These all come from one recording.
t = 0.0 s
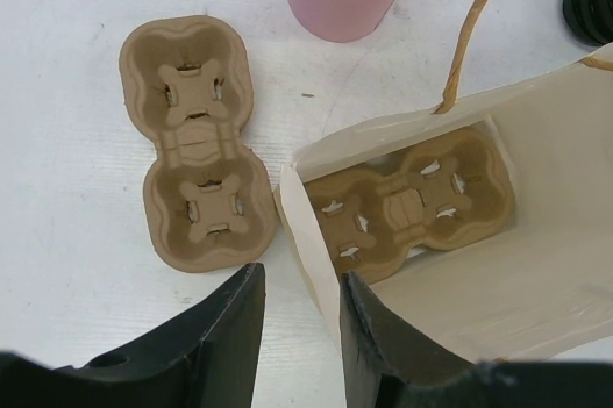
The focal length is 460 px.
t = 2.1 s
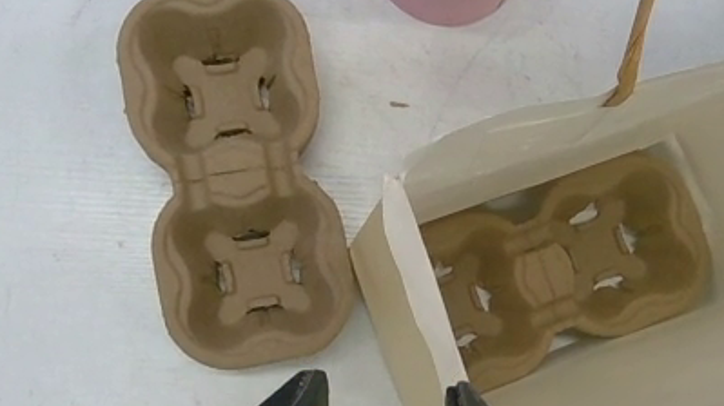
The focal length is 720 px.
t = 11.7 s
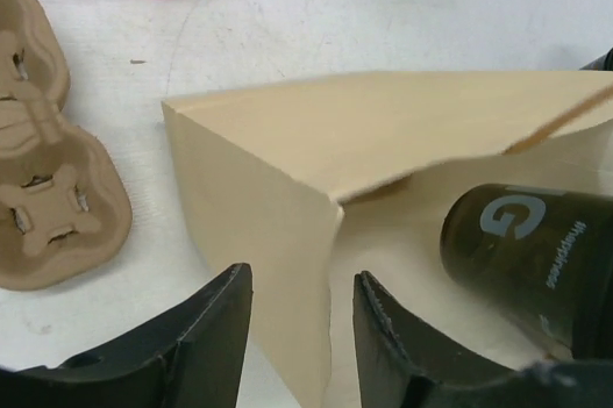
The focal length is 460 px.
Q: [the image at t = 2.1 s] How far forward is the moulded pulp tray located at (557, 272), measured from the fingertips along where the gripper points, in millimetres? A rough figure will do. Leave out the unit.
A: 220
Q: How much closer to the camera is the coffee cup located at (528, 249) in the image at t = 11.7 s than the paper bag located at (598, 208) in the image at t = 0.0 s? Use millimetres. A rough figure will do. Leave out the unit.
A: 102
